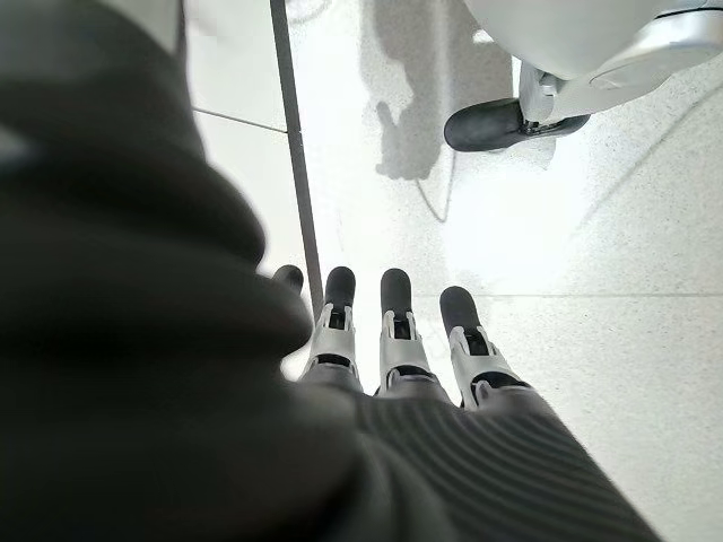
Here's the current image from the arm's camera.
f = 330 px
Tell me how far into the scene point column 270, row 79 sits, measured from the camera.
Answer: 466mm
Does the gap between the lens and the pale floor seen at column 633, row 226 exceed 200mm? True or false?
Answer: true
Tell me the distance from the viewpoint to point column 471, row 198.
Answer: 514mm
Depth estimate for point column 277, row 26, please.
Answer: 503mm
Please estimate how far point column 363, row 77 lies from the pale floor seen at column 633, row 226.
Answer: 442mm
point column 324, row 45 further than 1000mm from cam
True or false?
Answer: false
